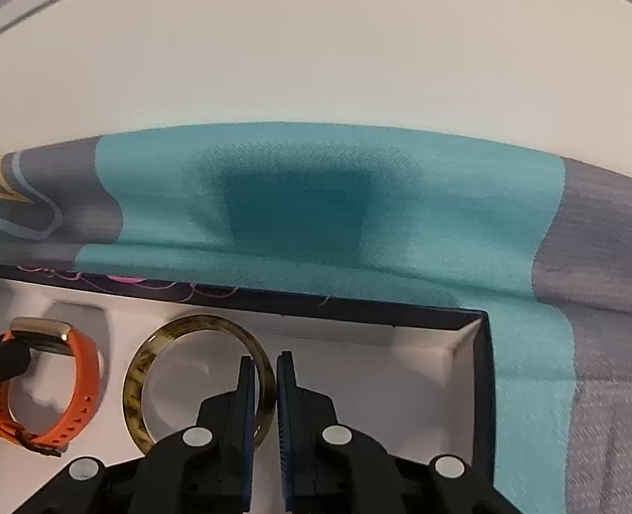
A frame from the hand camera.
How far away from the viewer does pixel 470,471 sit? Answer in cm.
About 6.6cm.
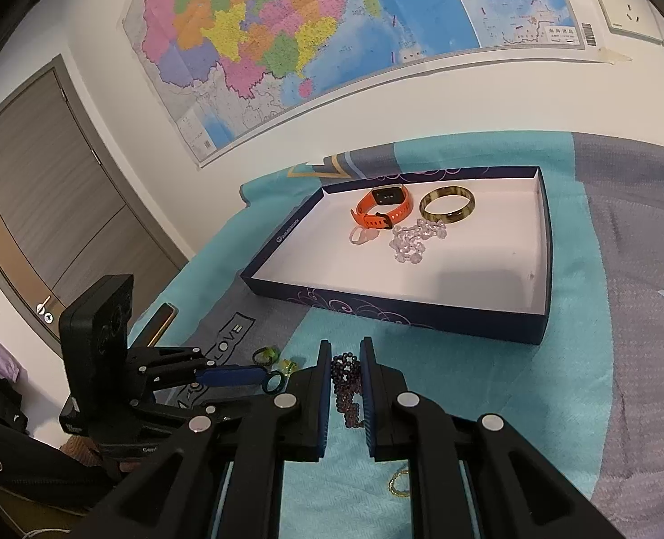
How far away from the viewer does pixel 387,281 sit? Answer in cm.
About 23.8cm.
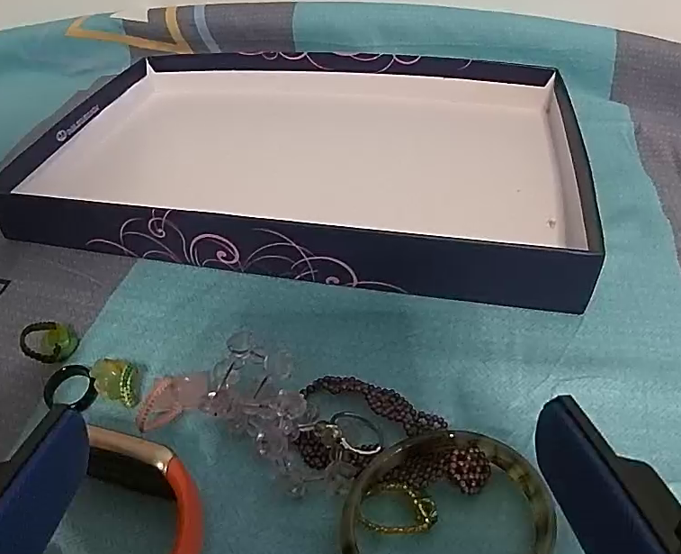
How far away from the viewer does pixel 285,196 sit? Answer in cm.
About 27.6cm.
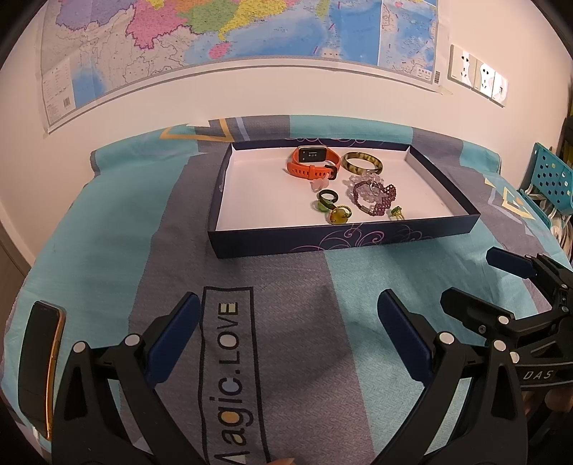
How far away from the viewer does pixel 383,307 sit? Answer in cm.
About 10.1cm.
